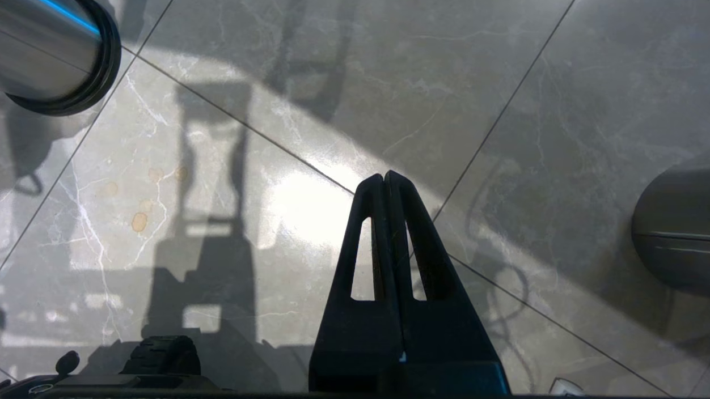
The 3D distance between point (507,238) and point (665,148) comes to 30cm.
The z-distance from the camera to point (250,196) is 62cm.
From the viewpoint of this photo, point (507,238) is 60cm away.
